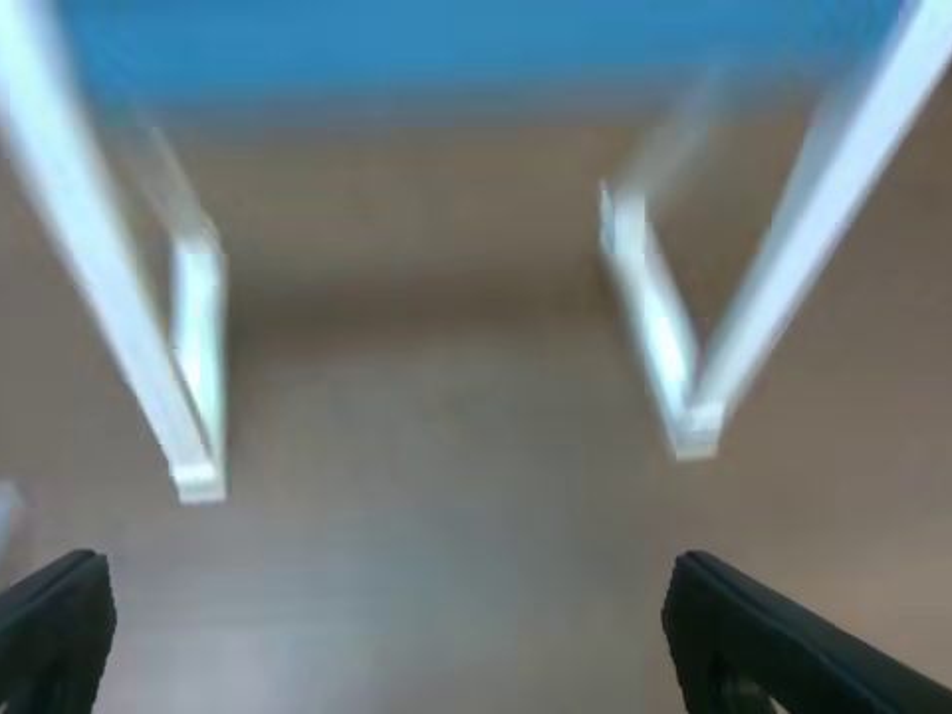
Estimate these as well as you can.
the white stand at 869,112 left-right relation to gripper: right
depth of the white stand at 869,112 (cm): 21.5
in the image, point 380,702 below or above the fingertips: below
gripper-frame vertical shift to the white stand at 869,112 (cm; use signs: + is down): -4.5
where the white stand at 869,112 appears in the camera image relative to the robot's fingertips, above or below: above
